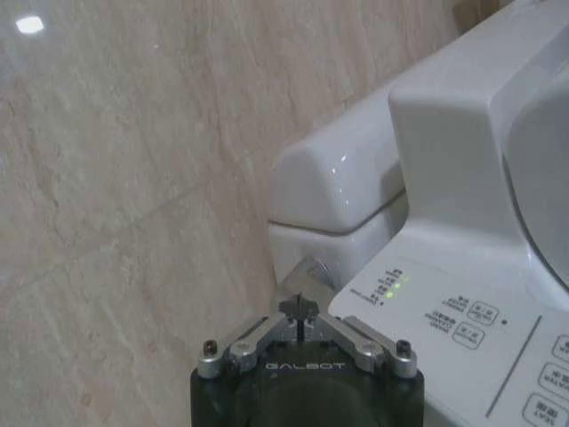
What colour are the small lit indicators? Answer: Yellow-green
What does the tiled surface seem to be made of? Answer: It seems to be made of polished stone or marble-look tile.
the depth at the spot at pixel <203, 367>? Measure in inches. No need to be exact. Tell me briefly. Answer: Roughly 5 in from the viewpoint.
How far back from the lens is the small metal knob at <311, 269>? Measure in inches. No need to be exact. Tell me briefly. Answer: It's about 12 in away.
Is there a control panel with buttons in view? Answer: Yes, on the right
